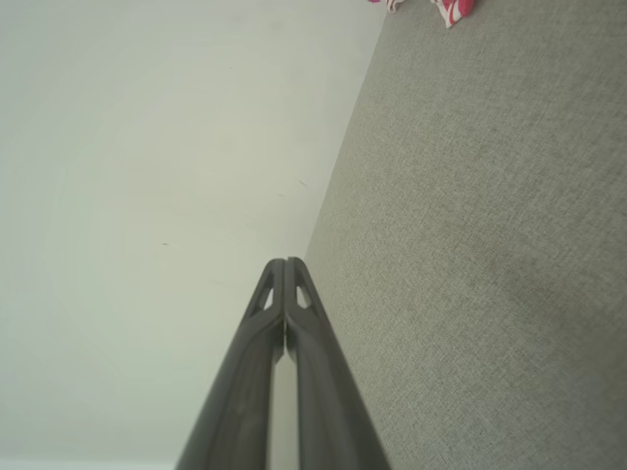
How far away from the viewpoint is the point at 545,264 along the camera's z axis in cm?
14.9

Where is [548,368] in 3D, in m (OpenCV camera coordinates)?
(0.102, 0.058, 0.136)

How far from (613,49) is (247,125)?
1.618 feet

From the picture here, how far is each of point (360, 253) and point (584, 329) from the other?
215 millimetres

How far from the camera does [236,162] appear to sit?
580 mm

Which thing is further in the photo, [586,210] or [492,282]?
[492,282]

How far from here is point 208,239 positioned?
2.079 ft

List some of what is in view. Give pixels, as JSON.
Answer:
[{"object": "garment", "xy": [453, 8]}]

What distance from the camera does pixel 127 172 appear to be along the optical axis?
1.853 ft

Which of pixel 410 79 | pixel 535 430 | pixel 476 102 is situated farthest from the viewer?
pixel 410 79

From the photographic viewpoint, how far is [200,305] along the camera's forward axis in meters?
0.693

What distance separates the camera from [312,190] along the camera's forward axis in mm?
616

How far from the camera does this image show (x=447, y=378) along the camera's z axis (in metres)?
0.185

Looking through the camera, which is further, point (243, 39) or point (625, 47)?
point (243, 39)

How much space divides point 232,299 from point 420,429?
0.558 meters

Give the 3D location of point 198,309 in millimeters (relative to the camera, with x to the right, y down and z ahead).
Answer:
(-258, 167, 697)

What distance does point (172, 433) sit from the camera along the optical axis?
2.816 ft

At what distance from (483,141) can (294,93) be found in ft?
1.346
